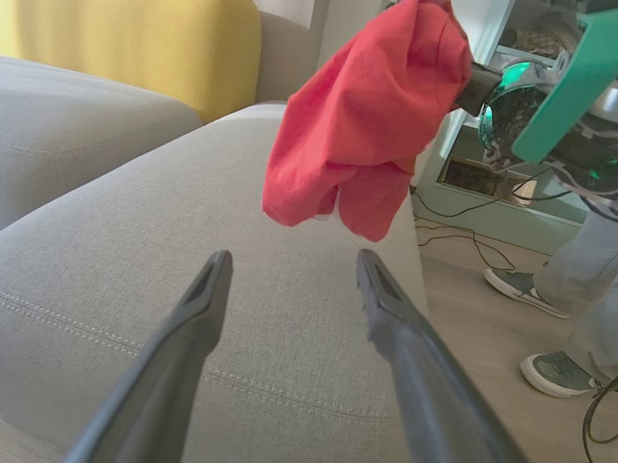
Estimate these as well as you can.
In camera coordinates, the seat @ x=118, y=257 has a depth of 33.1cm.
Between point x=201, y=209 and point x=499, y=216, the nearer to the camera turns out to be point x=201, y=209.
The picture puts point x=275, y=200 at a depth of 22.1cm.
